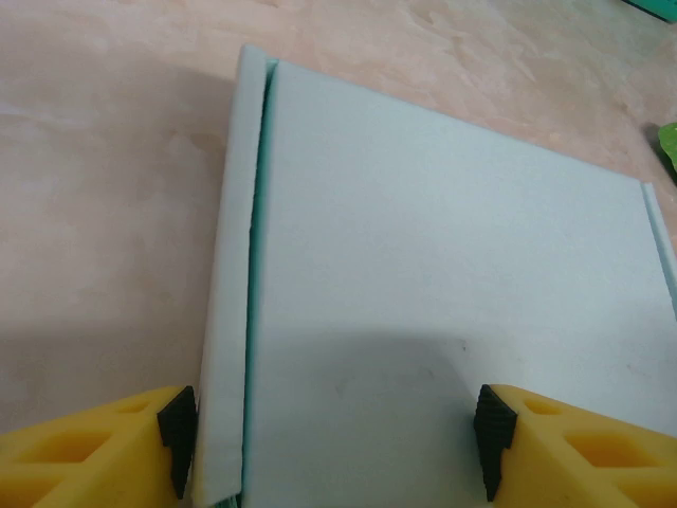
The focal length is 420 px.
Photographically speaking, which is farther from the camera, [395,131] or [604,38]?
[604,38]

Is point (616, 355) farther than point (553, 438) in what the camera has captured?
Yes

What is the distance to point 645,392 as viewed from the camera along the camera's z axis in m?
0.116

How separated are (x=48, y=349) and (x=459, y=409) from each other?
0.320 feet

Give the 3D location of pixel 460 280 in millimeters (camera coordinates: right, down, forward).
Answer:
(32, 6, 102)

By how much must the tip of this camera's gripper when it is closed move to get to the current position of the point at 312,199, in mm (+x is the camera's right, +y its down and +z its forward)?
(-5, -47, 1)

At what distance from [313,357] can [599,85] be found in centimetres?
28.3

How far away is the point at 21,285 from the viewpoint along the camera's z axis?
101 millimetres

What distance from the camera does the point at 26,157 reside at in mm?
112

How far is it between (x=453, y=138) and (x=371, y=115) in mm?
26

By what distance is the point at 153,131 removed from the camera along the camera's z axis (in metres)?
0.129

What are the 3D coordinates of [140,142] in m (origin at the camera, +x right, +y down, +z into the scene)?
(-0.058, -0.035, 0.126)

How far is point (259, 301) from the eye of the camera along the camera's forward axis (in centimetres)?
8.2

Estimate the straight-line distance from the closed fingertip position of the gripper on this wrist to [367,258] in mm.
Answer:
35

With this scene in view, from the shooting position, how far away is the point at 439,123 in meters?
0.117

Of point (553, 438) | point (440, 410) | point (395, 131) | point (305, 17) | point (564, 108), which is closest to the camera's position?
point (553, 438)

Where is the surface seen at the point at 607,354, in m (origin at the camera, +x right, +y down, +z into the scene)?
(0.077, 0.027, 0.115)

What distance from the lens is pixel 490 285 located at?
0.105m

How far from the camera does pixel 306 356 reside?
0.267 ft

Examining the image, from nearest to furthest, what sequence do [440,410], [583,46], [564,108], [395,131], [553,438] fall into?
[553,438] < [440,410] < [395,131] < [564,108] < [583,46]

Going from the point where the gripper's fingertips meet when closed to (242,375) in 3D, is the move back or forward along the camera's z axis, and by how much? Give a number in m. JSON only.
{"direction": "back", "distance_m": 0.018}

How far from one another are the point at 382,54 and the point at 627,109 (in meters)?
0.188

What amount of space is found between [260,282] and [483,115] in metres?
0.165

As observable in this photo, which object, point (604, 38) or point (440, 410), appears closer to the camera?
point (440, 410)

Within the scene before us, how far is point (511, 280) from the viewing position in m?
0.108

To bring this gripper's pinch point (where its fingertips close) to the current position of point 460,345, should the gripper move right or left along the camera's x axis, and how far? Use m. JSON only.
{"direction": "right", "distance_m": 0.029}

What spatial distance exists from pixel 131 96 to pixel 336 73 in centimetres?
8.1
